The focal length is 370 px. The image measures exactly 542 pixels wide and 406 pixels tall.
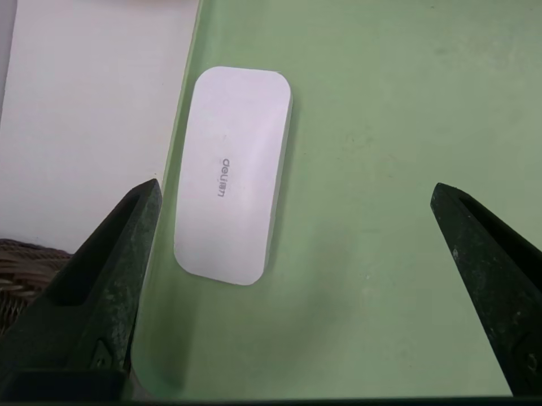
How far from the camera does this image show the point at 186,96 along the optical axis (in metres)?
0.251

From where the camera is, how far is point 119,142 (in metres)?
0.277

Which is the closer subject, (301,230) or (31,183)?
(301,230)

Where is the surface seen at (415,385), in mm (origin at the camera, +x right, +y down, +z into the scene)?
(90, 114, 225)

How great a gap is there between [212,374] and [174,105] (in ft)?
0.642

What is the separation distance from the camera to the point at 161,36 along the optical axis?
26.4cm

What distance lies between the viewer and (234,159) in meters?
0.217

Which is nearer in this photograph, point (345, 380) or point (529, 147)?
point (529, 147)

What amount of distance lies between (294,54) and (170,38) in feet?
0.311

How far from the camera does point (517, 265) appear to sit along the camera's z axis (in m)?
0.088

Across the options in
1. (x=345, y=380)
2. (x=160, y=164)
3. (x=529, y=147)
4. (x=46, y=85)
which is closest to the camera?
(x=529, y=147)

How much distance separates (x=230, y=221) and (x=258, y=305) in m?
0.068

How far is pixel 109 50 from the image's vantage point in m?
0.277

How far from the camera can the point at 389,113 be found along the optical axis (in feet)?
0.732

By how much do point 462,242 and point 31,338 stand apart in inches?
4.23

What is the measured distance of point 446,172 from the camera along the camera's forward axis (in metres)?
0.216

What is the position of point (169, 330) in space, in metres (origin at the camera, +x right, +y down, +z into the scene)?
(-0.075, 0.093, 0.266)

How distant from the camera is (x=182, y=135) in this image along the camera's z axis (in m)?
0.256

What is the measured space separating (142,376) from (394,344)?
0.177 m

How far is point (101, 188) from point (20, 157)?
8.7 cm

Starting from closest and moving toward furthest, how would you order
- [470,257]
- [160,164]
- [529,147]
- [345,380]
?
1. [470,257]
2. [529,147]
3. [345,380]
4. [160,164]

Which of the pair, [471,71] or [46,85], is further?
[46,85]

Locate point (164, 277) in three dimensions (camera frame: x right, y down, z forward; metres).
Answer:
(-0.077, 0.054, 0.263)
